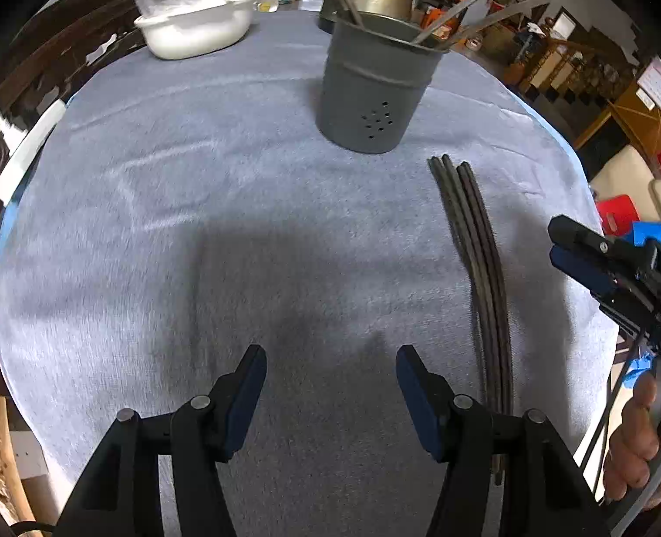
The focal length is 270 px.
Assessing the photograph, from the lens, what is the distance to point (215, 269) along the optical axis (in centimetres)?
14.1

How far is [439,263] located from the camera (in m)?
0.17

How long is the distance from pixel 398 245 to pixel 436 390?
0.10 meters

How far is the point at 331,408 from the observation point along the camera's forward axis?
12.4 cm

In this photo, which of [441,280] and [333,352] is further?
[441,280]

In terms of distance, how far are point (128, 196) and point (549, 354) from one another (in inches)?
13.85

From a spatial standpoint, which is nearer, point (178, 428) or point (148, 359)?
point (178, 428)

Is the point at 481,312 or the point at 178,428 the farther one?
the point at 481,312

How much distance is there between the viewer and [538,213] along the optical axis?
0.22 metres

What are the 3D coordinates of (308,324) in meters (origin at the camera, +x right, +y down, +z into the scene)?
(-0.012, 0.030, 0.138)

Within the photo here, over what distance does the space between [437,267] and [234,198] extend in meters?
0.14

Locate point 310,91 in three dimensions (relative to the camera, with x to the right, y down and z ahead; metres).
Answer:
(-0.019, -0.177, 0.223)

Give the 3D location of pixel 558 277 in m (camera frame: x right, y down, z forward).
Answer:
(0.225, 0.006, 0.192)

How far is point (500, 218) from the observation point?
0.20 metres

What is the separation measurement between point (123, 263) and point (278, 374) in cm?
11.9

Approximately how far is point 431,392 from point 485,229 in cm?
14.9

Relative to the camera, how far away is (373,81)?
13.5cm

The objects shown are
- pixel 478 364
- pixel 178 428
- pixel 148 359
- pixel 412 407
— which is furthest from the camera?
pixel 478 364

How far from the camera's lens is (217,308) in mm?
133

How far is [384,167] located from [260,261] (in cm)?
11.9

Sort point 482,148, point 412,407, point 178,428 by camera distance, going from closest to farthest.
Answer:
point 178,428, point 412,407, point 482,148

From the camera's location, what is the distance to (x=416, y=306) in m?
0.15

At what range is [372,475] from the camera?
112 mm
